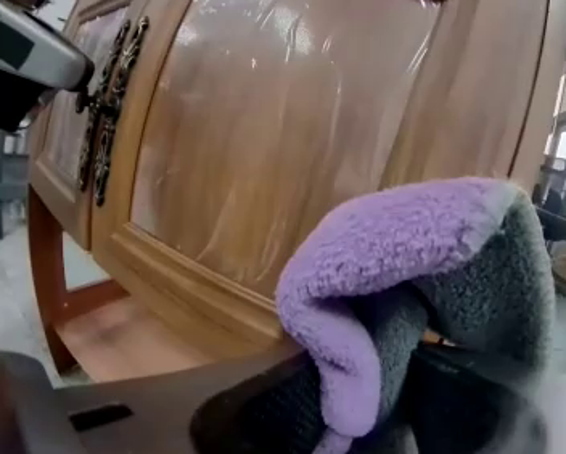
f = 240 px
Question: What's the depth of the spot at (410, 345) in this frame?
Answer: Maybe 7.6 cm.

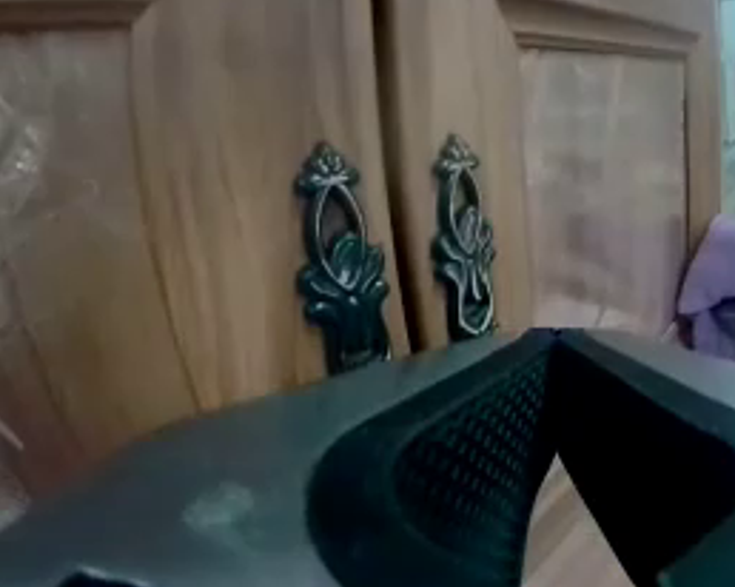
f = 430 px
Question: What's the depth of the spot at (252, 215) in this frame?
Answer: Maybe 9.3 cm.

